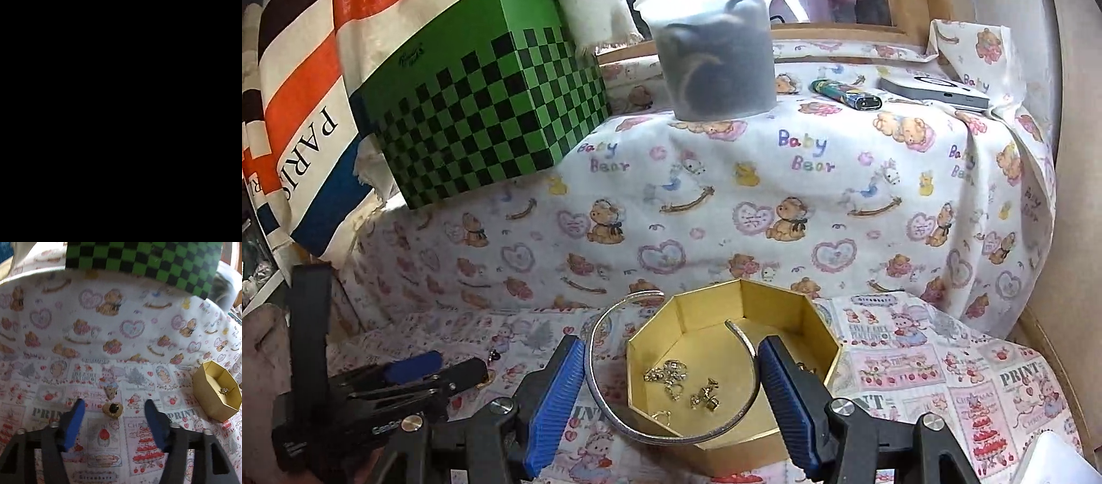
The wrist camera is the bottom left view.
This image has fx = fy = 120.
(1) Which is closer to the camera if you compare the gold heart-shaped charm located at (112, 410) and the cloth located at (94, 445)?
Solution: the cloth
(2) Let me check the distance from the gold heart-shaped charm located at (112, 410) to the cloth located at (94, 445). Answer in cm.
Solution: 4.8 cm
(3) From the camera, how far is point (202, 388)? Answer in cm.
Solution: 16.7 cm
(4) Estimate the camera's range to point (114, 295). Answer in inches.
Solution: 5.2 in
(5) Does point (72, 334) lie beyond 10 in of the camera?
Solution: no
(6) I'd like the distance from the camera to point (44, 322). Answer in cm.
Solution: 13.8 cm
